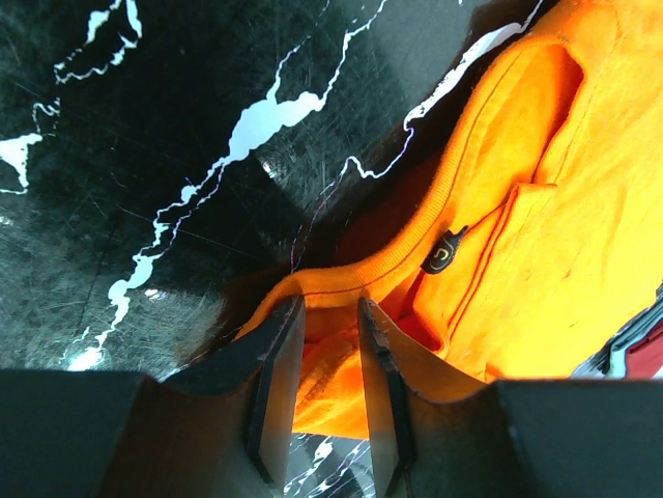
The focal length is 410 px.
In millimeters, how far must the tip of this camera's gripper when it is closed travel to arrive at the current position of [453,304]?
89

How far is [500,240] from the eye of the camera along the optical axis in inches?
7.40

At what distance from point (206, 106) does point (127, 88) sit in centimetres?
1.7

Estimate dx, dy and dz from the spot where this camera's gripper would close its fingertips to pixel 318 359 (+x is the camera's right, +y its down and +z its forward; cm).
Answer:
(-0.4, 2.0, 0.1)

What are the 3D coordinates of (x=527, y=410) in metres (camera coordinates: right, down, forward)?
(0.015, 0.012, 0.032)

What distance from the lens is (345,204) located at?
0.444 feet

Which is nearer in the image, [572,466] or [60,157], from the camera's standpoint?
[572,466]

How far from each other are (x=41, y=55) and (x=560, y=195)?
0.712 feet

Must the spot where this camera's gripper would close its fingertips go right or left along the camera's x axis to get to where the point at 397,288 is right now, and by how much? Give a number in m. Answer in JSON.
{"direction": "right", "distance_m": 0.028}

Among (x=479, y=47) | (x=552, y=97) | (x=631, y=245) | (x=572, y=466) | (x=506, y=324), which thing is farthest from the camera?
(x=631, y=245)

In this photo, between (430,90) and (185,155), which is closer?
(185,155)

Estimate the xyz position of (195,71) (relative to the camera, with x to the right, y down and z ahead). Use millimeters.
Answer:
(-29, -39, 86)

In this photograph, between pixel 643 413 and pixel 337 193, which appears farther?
pixel 337 193

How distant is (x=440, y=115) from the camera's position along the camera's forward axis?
0.433 feet

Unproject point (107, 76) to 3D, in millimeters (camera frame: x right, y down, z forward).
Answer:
(-44, -34, 78)

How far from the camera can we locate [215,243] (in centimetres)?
11.7

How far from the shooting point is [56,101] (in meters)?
0.076

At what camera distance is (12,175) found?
0.264 ft

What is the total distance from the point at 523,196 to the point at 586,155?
48 mm

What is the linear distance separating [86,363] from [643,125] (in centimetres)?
26.9

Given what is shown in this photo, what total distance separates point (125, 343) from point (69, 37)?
0.086m

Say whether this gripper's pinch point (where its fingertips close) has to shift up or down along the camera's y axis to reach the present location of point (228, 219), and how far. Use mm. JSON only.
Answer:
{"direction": "up", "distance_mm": 29}

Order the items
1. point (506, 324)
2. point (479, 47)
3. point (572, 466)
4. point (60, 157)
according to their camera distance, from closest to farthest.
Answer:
point (572, 466) → point (60, 157) → point (479, 47) → point (506, 324)

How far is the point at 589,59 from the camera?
12.7 cm

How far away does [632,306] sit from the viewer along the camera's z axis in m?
0.530

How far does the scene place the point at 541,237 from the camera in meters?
0.227

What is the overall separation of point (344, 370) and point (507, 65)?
0.383ft
